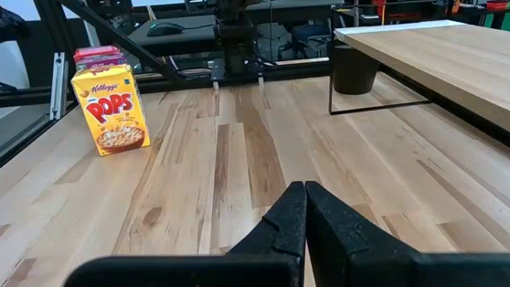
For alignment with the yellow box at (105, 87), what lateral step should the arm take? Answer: Left 25.2 centimetres
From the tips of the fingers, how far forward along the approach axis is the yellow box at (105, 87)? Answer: Roughly 31.3 centimetres
